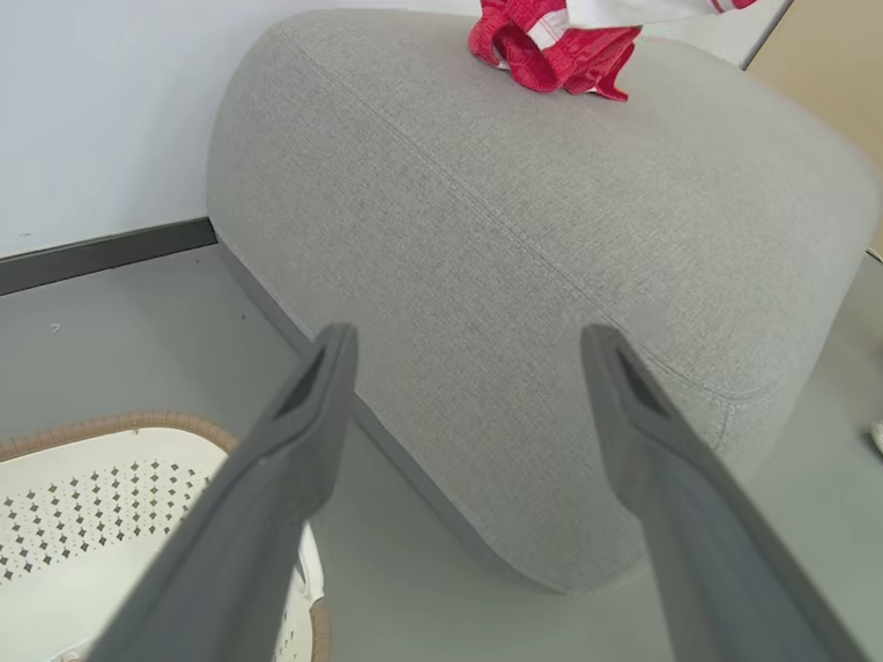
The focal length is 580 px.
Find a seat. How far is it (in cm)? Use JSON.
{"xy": [528, 209], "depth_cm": 39.5}
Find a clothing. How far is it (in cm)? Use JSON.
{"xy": [540, 35], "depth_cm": 45.5}
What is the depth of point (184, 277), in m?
0.65
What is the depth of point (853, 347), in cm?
124.1
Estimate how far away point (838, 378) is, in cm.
111.5
